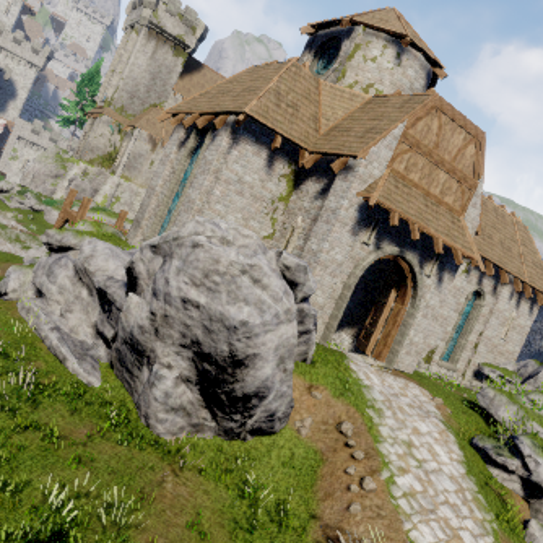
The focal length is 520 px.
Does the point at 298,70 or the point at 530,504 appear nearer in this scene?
the point at 530,504

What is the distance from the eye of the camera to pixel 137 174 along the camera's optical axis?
55090 millimetres

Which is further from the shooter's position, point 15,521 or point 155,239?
point 155,239

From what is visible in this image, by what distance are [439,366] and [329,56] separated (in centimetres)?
1537

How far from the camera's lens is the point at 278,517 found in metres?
11.8

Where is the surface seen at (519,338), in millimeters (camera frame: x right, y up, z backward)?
(12979, -3423, -29906)

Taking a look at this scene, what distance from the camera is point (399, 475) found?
12695mm

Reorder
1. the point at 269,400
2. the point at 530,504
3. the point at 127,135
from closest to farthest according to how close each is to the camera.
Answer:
1. the point at 269,400
2. the point at 530,504
3. the point at 127,135

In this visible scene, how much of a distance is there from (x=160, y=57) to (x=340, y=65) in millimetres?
41522

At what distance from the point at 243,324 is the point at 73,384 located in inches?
218

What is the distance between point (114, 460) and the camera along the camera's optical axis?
1177 cm

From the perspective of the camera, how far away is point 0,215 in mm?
41060

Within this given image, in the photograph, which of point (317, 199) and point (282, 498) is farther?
point (317, 199)

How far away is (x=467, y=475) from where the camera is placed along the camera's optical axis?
1419cm

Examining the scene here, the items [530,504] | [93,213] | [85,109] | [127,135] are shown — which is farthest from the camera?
[85,109]

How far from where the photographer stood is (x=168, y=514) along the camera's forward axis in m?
10.9

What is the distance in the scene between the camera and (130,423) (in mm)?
13222

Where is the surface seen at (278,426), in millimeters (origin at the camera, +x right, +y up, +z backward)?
(99, -3799, -13359)

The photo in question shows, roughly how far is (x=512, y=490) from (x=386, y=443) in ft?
14.5

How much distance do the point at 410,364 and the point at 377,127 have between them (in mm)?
8907

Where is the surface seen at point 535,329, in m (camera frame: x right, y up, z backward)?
(26.50, -5.55, -57.38)

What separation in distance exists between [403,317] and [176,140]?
11.2m

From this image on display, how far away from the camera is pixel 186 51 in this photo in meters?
57.1
